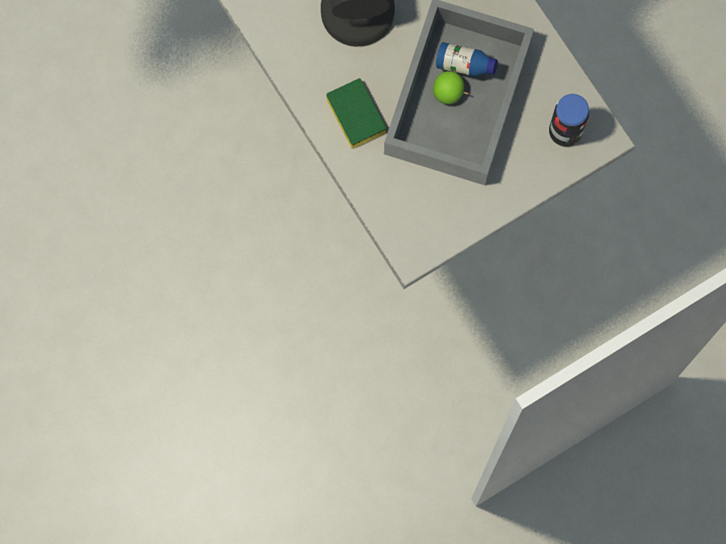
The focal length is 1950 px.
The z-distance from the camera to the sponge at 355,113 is 3.7 meters.
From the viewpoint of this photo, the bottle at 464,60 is 3.7 meters away.
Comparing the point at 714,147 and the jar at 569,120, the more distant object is the point at 714,147.
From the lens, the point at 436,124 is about 3.7 meters away.
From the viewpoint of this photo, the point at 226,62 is 4.7 meters away.
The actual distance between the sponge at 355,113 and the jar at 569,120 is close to 0.4 meters.
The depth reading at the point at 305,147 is 4.6 meters.
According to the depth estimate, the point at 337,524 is 4.4 meters from the camera.
